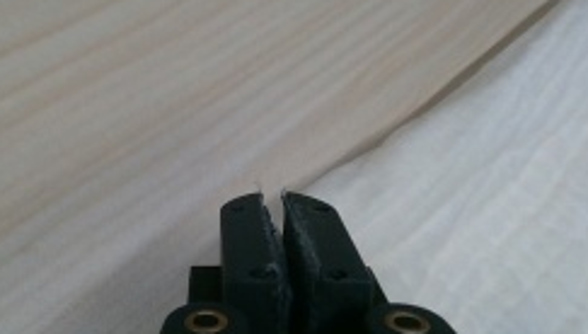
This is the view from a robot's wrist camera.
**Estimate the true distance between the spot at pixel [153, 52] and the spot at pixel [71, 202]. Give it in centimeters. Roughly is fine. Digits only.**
6

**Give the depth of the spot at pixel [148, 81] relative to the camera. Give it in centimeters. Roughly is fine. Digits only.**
16

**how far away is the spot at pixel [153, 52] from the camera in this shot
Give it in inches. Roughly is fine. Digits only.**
7

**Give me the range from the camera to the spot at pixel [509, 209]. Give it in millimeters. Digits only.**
163

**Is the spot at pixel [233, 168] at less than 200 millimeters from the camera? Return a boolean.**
true

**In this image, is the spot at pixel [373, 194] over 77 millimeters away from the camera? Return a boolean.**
true

